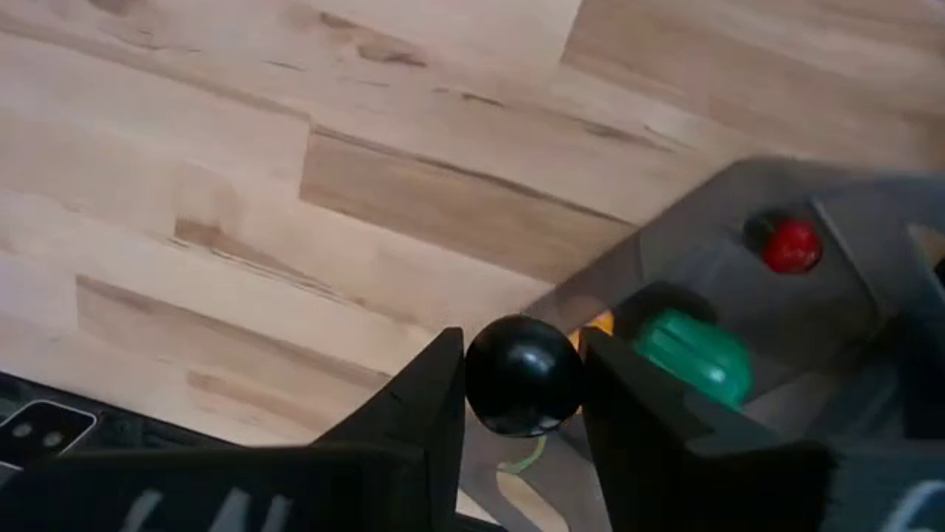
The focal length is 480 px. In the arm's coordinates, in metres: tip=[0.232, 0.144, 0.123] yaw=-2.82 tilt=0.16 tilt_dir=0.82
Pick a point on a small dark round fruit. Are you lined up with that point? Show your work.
Small dark round fruit: pixel (520, 376)
Where the gripper would land: (528, 347)
Error right in the picture ~ 0.000 m
Error up in the picture ~ 0.005 m (as if seen from straight overhead; perspective puts the point's pixel below the landing spot)
Picture right, in the arm's axes = (cos(yaw), sin(yaw)) = (cos(-2.82), sin(-2.82)) = (-0.949, -0.316)
Picture up, in the arm's axes = (-sin(yaw), cos(yaw)) = (0.316, -0.949)
Move = error right * picture right + error up * picture up = 0.000 * (-0.949, -0.316) + 0.005 * (0.316, -0.949) = (0.002, -0.005) m
New position = tip + move = (0.232, 0.144) + (0.002, -0.005) = (0.234, 0.139) m
Length of the move = sqrt(0.002**2 + (-0.005)**2) = 0.005 m
Lined up (within 0.02 m)? 0.005 < 0.02, so yes
